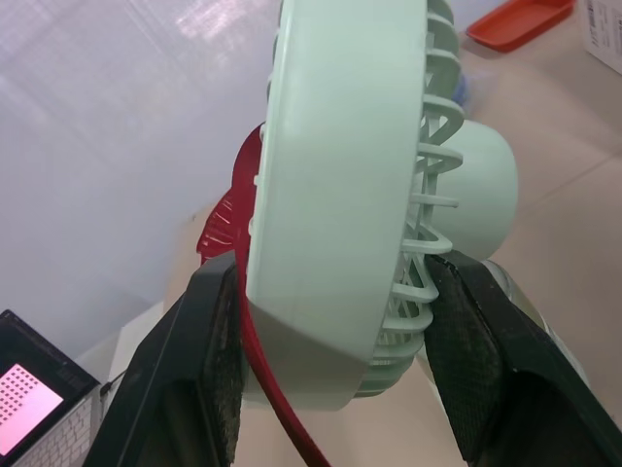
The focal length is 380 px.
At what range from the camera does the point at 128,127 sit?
0.69 meters

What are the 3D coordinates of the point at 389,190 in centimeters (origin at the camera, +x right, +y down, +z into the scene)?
(1.3, -0.7, 6.4)

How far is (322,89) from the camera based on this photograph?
63 mm

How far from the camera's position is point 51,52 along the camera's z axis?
0.60m

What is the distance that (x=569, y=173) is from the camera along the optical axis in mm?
317

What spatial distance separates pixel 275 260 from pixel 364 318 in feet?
0.06

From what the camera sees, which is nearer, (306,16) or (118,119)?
(306,16)

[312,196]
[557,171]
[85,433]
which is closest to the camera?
[312,196]

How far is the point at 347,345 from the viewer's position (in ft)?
0.23

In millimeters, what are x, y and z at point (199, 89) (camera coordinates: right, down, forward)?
(-199, -254, 679)

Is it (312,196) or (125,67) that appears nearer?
(312,196)

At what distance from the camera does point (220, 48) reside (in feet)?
2.14

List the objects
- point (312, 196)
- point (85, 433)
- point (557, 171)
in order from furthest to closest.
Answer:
point (85, 433)
point (557, 171)
point (312, 196)

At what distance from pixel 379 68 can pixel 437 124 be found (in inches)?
0.87

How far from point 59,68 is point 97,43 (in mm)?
77

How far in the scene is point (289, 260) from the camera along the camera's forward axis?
6.4cm

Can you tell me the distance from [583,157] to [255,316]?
14.15 inches

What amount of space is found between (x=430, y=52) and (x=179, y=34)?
0.68 m

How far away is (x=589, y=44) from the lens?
39.0cm

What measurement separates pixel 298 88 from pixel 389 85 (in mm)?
15

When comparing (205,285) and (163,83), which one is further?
(163,83)

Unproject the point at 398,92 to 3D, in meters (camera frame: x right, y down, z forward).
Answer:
(0.015, -0.023, 0.064)

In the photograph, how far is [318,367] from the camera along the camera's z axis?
0.236ft
